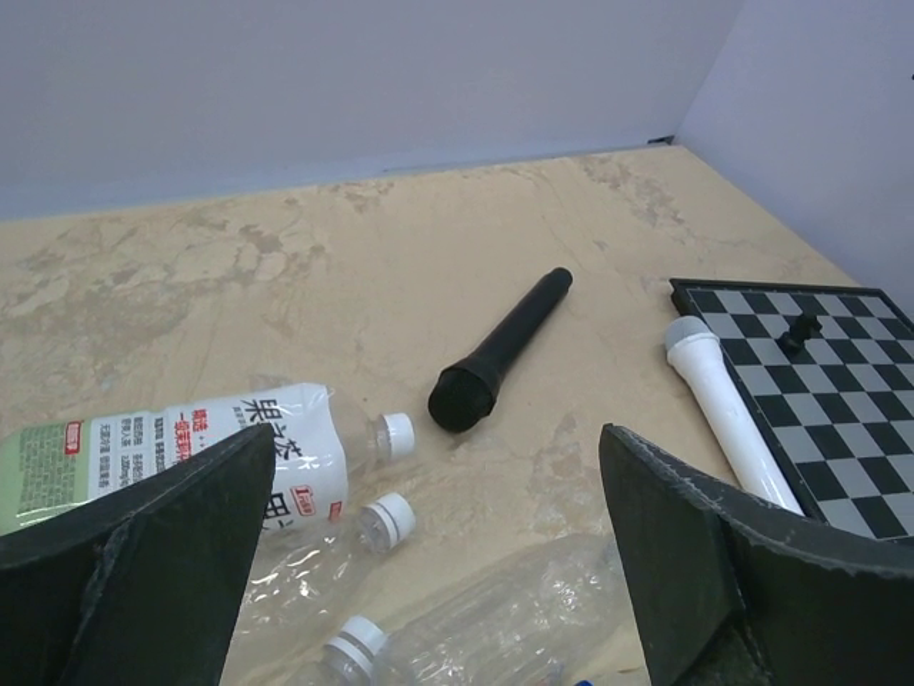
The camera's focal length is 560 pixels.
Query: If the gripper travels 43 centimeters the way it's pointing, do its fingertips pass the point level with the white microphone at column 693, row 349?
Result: Yes.
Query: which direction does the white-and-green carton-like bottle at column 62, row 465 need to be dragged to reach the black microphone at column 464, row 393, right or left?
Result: right
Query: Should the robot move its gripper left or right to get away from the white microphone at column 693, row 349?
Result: left
